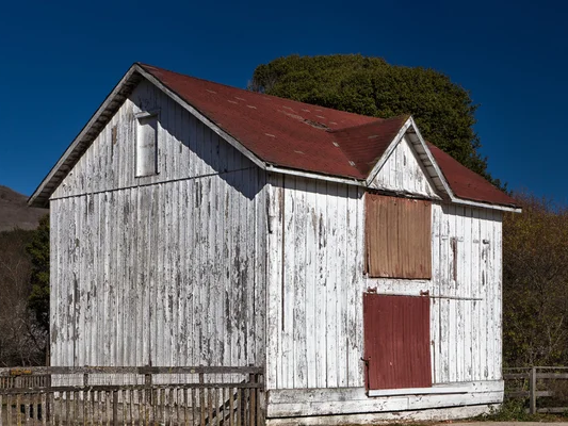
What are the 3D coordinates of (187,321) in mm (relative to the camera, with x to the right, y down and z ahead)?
(-1980, 2208, 19254)

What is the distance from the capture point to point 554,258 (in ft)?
99.6

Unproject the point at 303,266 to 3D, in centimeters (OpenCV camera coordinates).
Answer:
(38, 106, 1861)

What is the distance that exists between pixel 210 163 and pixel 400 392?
252 inches

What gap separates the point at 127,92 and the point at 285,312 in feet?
21.7

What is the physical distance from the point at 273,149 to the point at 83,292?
6.42m

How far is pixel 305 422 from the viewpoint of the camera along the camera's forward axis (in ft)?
59.9

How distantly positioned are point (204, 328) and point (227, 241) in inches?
71.9

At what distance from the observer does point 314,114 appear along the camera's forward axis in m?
23.8

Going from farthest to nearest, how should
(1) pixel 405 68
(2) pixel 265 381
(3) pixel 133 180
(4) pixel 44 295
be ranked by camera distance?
1. (1) pixel 405 68
2. (4) pixel 44 295
3. (3) pixel 133 180
4. (2) pixel 265 381

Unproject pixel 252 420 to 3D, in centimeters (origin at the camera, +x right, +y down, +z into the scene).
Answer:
(-58, 379, 1723)

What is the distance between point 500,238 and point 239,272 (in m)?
8.51

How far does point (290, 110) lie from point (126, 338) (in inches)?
269

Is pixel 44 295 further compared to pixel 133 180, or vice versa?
pixel 44 295

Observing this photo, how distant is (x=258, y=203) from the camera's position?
1811cm

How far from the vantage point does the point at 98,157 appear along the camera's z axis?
21896 millimetres

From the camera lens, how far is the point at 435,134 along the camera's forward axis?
4070cm

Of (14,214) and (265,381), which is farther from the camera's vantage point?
(14,214)

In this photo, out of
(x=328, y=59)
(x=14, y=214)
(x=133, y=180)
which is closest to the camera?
(x=133, y=180)

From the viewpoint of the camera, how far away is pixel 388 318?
2028cm

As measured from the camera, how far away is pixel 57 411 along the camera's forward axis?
21156 millimetres

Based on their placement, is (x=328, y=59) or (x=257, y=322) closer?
(x=257, y=322)

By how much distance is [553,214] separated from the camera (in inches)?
1547
